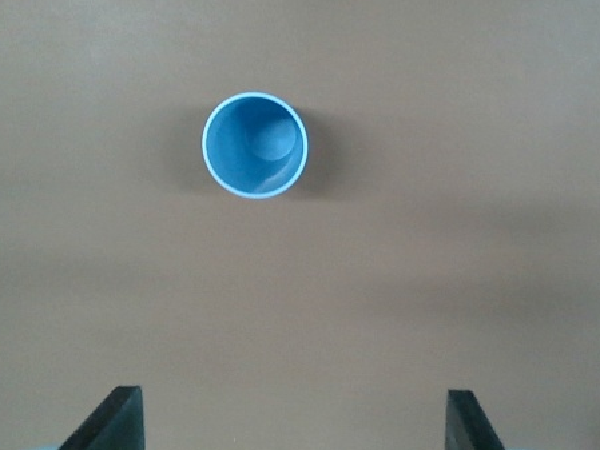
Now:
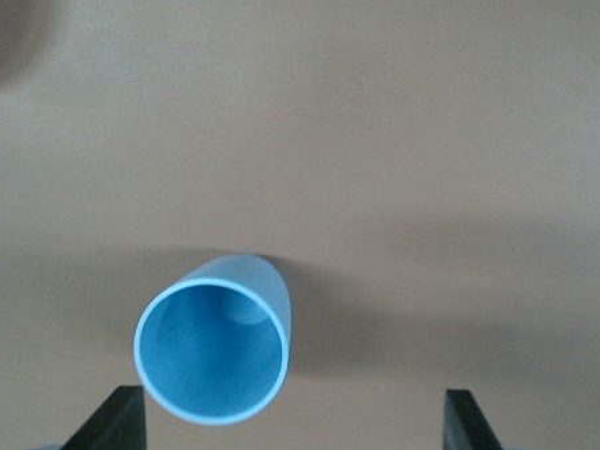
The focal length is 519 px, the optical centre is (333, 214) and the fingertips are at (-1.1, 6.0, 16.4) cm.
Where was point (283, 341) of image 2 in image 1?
[304, 144]
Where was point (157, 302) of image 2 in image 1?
[218, 110]
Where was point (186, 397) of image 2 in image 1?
[234, 183]
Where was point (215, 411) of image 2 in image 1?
[252, 190]
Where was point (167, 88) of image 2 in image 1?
out of view
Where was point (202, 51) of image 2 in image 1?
out of view
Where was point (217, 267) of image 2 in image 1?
[254, 96]
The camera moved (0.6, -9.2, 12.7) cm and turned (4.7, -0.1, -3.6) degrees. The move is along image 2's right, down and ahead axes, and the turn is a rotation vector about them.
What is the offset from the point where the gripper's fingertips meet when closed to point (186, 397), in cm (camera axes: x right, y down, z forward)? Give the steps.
Match in image 1: (234, 183)
Lens distortion: small
Corrected for the turn = (234, 183) rotated by (-4.7, 0.1, 3.6) degrees = (236, 219)
Shift in y = 219 - 397 = -178 px
Pixels from centre = 219 - 214 = 5 px
Depth = (focal length · move down - pixels from centre · move ahead) / shift = (519 · (-9.2) - 5 · 12.7) / (-178) = (-4774.8 - 63.5) / (-178) = -4838.3 / (-178) = 27.2 cm
Right of the camera = (x - centre x) · depth / focal length = (186 - 333) · 27.2 / 519 = -7.7 cm
Down from the camera = (y - centre y) · depth / focal length = (397 - 214) · 27.2 / 519 = 9.6 cm
From the fingertips = (right, down, depth) - fingertips = (-7.7, 9.6, 27.2) - (-1.1, 6.0, 16.4) = (-6.6, 3.6, 10.8) cm
If I closed now, would that point be between the fingertips? no
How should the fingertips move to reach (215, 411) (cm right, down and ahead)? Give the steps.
Match in image 1: (252, 190)
Lens distortion: small
Corrected for the turn = (252, 190) rotated by (-4.7, 0.1, 3.6) degrees = (253, 228)
Shift in y = 228 - 411 = -183 px
Pixels from centre = 228 - 214 = 14 px
Depth = (focal length · move down - pixels from centre · move ahead) / shift = (519 · (-9.2) - 14 · 12.7) / (-183) = (-4774.8 - 177.8) / (-183) = -4952.6 / (-183) = 27.1 cm
Right of the camera ≈ -6.2 cm
Down from the camera ≈ 10.4 cm
From the fingertips = (right, down, depth) - fingertips = (-6.2, 10.4, 27.1) - (-1.1, 6.0, 16.4) = (-5.1, 4.4, 10.7) cm
If I closed now, would that point be between the fingertips? no
